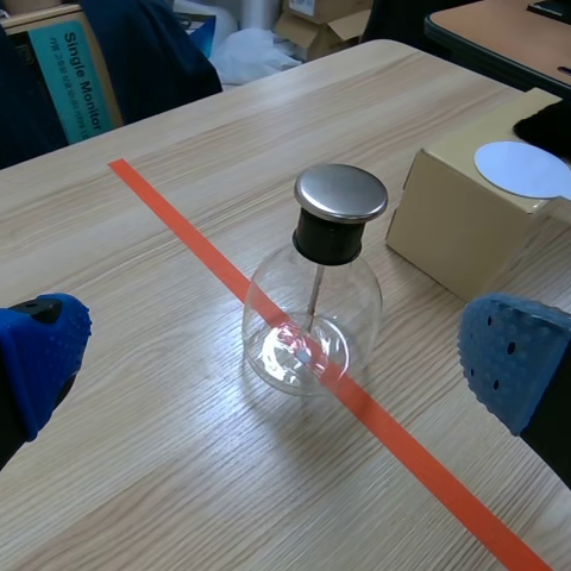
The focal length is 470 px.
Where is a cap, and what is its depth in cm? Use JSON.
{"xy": [342, 196], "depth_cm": 24.1}
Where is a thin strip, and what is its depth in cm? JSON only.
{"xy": [510, 550], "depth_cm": 27.3}
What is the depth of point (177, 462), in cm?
30.6
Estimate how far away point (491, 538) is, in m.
0.276
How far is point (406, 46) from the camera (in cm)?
72.5
